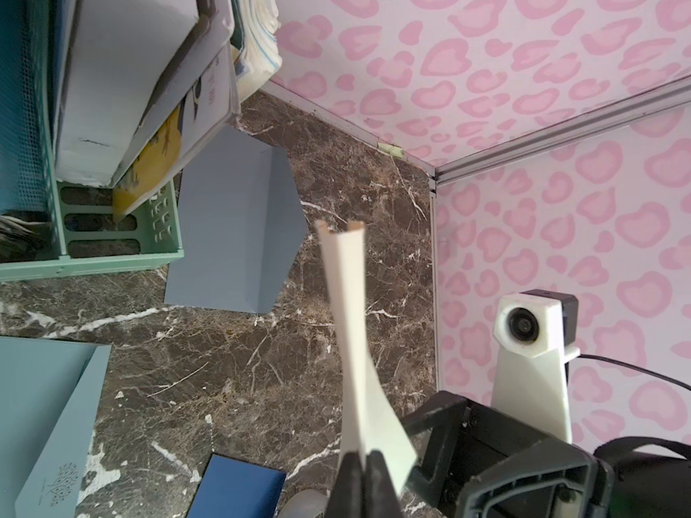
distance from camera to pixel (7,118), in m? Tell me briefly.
Relative to the camera, pixel (7,118) sits at a depth of 0.24 meters.

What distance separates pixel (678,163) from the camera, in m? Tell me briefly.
The distance between the lens and pixel (678,163) is 0.52 meters.

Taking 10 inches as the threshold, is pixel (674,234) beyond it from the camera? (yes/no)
yes

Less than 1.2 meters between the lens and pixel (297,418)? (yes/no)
yes

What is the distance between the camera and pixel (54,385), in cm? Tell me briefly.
The distance from the camera to pixel (54,385) is 32 centimeters.

